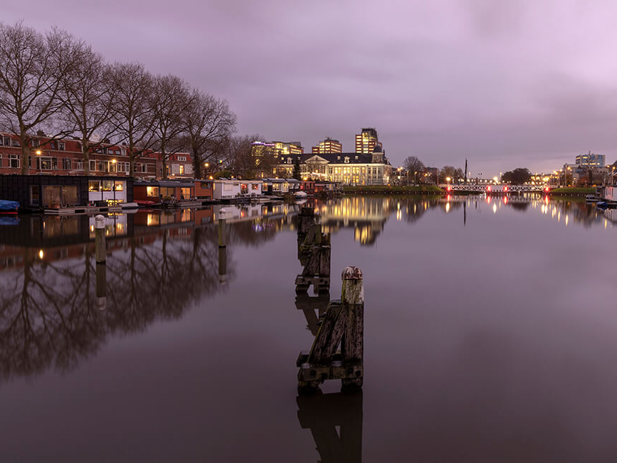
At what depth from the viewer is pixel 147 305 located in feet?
41.2

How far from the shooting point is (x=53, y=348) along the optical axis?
931 cm

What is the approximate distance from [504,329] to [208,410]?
8.35 meters

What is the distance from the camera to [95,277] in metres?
15.6

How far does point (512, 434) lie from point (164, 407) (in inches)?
224

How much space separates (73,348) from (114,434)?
13.2ft

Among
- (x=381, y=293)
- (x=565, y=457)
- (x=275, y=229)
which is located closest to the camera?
(x=565, y=457)

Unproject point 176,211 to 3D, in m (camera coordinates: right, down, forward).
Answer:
(-15.42, -2.28, 47.80)

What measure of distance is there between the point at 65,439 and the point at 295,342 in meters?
5.05

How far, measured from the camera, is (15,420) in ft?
21.3

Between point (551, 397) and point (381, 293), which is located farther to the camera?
point (381, 293)

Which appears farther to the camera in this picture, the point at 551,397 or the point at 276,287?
the point at 276,287

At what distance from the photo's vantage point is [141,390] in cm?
746

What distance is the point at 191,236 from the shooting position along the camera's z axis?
27.4 m

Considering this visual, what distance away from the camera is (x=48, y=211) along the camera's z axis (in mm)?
40759

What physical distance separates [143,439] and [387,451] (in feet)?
11.9

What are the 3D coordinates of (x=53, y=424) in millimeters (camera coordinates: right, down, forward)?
(-4001, 3018, 6427)

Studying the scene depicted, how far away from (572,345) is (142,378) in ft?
33.3

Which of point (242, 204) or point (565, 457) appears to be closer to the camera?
point (565, 457)

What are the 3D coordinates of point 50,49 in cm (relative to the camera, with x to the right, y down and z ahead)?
(-2689, -1898, 4285)

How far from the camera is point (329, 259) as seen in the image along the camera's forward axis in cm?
1453

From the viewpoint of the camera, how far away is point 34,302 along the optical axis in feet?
41.1

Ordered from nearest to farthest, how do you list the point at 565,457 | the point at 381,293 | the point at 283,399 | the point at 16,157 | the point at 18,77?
1. the point at 565,457
2. the point at 283,399
3. the point at 381,293
4. the point at 18,77
5. the point at 16,157
